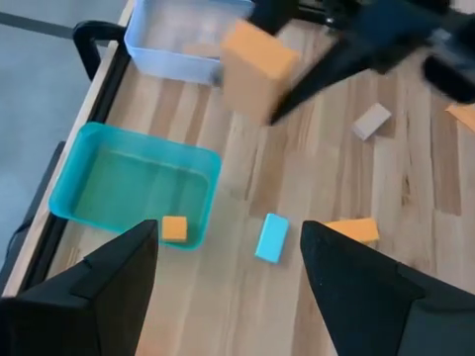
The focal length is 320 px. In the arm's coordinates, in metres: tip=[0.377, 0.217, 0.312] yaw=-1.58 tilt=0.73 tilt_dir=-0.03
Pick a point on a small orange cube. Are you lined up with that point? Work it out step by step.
Small orange cube: pixel (174, 222)
Spot straight below the gripper: (209, 289)
Offset right in the picture ≈ -0.045 m
Offset up in the picture ≈ 0.079 m
Picture right, in the arm's axes = (cos(yaw), sin(yaw)) = (cos(-1.58), sin(-1.58)) = (-0.009, -1.000)
Picture up, in the arm's axes = (-sin(yaw), cos(yaw)) = (1.000, -0.009)
Move = offset right · picture right + offset up · picture up = -0.045 · (-0.009, -1.000) + 0.079 · (1.000, -0.009) = (0.079, 0.044) m
Goal = tip + move = (0.377, 0.217) + (0.079, 0.044) = (0.456, 0.261) m
Length of the move = √(0.079² + 0.044²) = 0.090 m
Lined up (within 0.02 m)? 0.090 ≥ 0.02, so no
